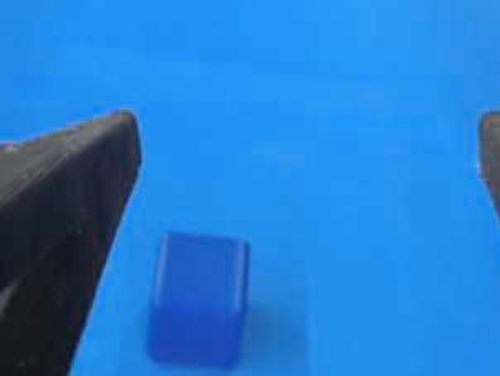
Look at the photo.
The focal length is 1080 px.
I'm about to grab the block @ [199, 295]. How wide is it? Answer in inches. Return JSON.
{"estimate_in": 1.5}
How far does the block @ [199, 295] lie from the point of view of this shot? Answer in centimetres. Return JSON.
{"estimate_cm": 42.6}
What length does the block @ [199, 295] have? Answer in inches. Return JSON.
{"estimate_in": 2.1}
